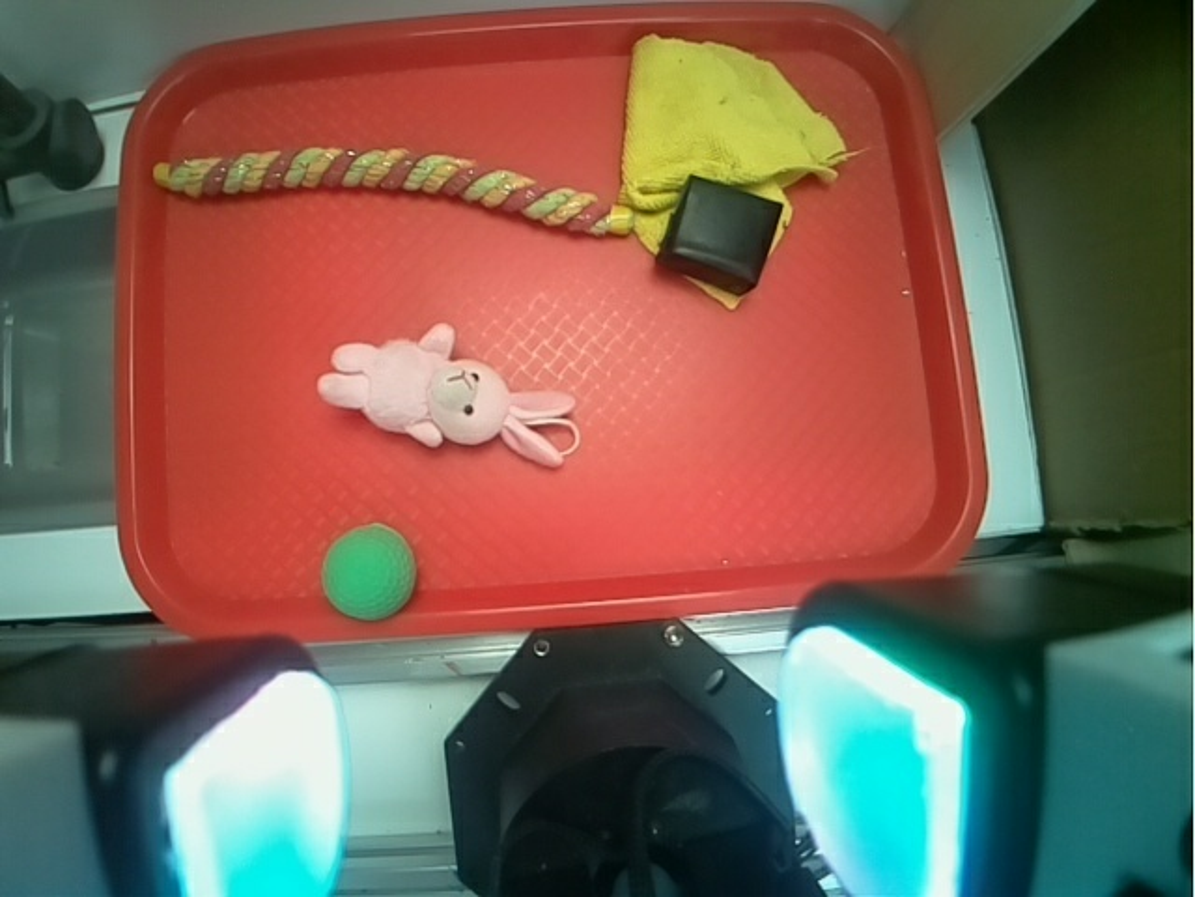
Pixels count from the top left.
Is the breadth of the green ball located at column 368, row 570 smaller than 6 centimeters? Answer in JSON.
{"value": true}
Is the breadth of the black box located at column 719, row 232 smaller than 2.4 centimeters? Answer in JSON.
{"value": false}
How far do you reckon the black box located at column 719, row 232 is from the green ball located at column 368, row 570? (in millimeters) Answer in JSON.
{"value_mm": 215}
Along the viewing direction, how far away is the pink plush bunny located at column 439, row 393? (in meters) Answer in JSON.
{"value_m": 0.265}
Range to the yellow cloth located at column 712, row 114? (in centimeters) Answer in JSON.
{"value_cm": 28.6}
